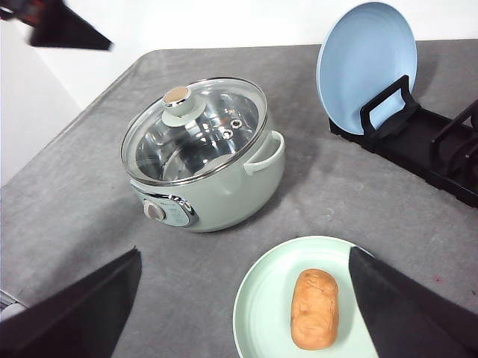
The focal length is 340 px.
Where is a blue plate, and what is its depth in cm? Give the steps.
Pixel: (369, 48)
Opposite edges: (322, 102), (408, 25)
Apparent span = sqrt((408 - 322)^2 + (102 - 25)^2) = 115 px
Physical span ≈ 19.0 cm
Distance = focal length * physical span / apparent span = 340 * 19.0 / 115 = 56.2 cm
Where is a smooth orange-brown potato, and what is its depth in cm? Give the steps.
Pixel: (314, 309)
Opposite edges: (291, 309), (337, 309)
Apparent span = 337 - 291 = 46 px
Physical span ≈ 5.1 cm
Distance = focal length * physical span / apparent span = 340 * 5.1 / 46 = 37.7 cm
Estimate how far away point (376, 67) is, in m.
0.560
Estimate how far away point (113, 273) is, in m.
0.103
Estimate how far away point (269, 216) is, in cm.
53.4
